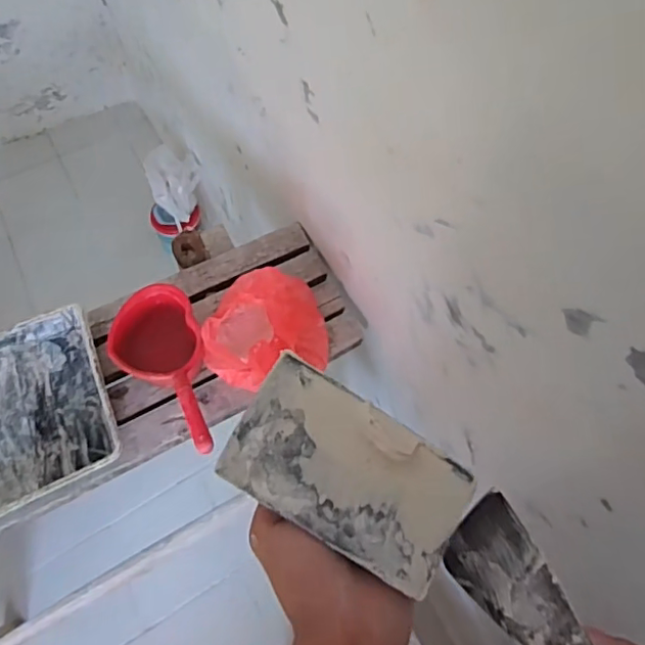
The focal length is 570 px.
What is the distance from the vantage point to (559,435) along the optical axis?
0.690 meters

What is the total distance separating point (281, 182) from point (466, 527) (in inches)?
35.72

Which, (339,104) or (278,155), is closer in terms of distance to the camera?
(339,104)

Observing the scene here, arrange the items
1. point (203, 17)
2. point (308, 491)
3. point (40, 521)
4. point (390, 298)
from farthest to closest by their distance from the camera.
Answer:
1. point (40, 521)
2. point (203, 17)
3. point (390, 298)
4. point (308, 491)

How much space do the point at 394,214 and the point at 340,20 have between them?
10.24 inches

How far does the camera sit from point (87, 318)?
3.418 feet

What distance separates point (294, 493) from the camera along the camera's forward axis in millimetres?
341

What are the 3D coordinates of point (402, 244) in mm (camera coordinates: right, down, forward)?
(109, -114, 781)

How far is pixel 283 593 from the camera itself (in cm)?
33.8

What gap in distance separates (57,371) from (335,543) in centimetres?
82.5

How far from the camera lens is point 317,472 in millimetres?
343

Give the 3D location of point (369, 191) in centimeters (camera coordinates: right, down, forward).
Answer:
(6.6, -19.0, 78.3)

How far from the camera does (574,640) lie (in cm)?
33.3

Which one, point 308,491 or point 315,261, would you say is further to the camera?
point 315,261

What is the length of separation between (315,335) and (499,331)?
16.53 inches

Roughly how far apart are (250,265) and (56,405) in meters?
0.410

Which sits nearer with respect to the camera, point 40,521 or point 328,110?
point 328,110

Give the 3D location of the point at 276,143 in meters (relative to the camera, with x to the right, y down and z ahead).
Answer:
(-0.088, -0.344, 1.028)

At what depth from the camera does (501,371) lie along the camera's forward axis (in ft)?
2.373

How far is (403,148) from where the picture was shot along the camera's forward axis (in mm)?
639

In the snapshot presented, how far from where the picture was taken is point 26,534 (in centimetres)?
184.2

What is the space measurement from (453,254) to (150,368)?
24.65 inches

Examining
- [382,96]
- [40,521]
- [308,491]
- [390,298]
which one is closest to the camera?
[308,491]
